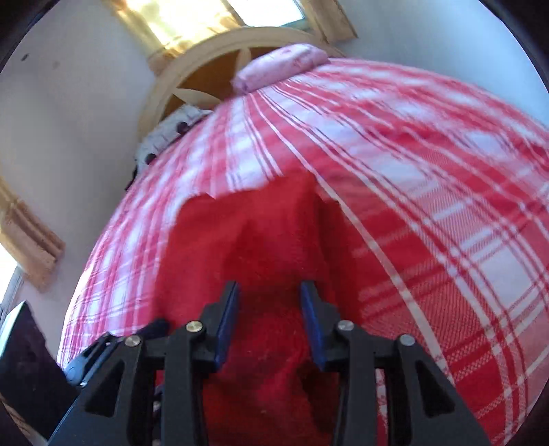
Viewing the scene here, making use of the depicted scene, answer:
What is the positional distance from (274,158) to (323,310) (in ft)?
1.00

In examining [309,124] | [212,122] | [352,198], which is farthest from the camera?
[212,122]

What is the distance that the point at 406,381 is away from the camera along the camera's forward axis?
0.04 meters

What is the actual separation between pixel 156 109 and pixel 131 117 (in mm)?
277

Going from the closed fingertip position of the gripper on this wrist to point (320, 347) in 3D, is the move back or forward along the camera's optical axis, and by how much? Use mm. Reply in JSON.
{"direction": "back", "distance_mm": 64}

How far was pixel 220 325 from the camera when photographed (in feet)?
0.26

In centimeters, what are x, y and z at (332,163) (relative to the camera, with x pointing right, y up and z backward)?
(8.7, 9.7, -26.5)

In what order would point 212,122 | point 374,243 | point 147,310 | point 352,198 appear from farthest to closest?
point 212,122, point 147,310, point 352,198, point 374,243

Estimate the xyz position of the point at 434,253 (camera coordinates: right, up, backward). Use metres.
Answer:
(0.127, -0.014, -0.124)

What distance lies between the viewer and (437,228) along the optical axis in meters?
0.13

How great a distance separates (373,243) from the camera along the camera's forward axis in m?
0.16

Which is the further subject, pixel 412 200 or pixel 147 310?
pixel 147 310

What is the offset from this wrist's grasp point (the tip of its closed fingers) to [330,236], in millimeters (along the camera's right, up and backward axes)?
(53, 35, -49)

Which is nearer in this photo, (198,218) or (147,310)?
(198,218)

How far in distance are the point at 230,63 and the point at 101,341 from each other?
1707 millimetres

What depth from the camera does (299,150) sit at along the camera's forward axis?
12.73 inches

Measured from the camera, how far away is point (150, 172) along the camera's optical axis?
3.021 feet

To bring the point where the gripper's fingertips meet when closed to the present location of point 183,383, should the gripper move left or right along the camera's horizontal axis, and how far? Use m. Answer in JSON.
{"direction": "left", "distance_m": 0.025}

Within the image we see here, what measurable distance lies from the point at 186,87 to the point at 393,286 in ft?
5.79

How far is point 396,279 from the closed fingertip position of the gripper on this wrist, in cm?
9.1

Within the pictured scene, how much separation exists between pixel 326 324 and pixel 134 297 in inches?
13.46

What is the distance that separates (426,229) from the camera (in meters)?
0.14

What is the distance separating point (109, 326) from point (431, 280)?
1.561ft

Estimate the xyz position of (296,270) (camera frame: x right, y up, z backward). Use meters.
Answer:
(0.016, -0.020, -0.116)

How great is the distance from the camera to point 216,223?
7.37 inches

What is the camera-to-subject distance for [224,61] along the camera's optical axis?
1.14m

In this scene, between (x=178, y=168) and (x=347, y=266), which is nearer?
(x=347, y=266)
